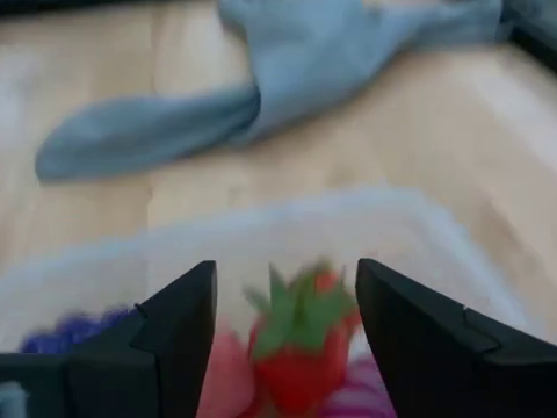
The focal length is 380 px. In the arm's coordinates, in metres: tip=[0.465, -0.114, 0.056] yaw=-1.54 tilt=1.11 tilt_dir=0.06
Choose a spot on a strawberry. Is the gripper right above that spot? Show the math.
Strawberry: pixel (298, 344)
Spot straight below the gripper: (285, 361)
Offset right in the picture ≈ 0.003 m
Offset up in the picture ≈ -0.014 m, after correcting for the viewing angle (in raw pixels, the point is above the landing spot)
Picture right, in the arm's axes = (cos(yaw), sin(yaw)) = (cos(-1.54), sin(-1.54)) = (0.031, -1.000)
Picture up, in the arm's axes = (-sin(yaw), cos(yaw)) = (1.000, 0.031)
Move = offset right · picture right + offset up · picture up = 0.003 · (0.031, -1.000) + (-0.014) · (1.000, 0.031) = (-0.014, -0.003) m
Target = tip + move = (0.465, -0.114) + (-0.014, -0.003) = (0.451, -0.117) m
Length of the move = √((-0.014)² + (-0.003)²) = 0.014 m
Lined up (within 0.02 m)? 0.014 < 0.02, so yes
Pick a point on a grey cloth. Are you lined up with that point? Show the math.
Grey cloth: pixel (324, 42)
Spot straight below the gripper: (285, 361)
Offset right in the picture ≈ 0.039 m
Offset up in the picture ≈ 0.193 m
Picture right, in the arm's axes = (cos(yaw), sin(yaw)) = (cos(-1.54), sin(-1.54)) = (0.031, -1.000)
Picture up, in the arm's axes = (-sin(yaw), cos(yaw)) = (1.000, 0.031)
Move = offset right · picture right + offset up · picture up = 0.039 · (0.031, -1.000) + 0.193 · (1.000, 0.031) = (0.194, -0.033) m
Target = tip + move = (0.465, -0.114) + (0.194, -0.033) = (0.659, -0.147) m
Length of the move = √(0.194² + (-0.033)²) = 0.197 m
Lined up (within 0.02 m)? 0.197 ≥ 0.02, so no
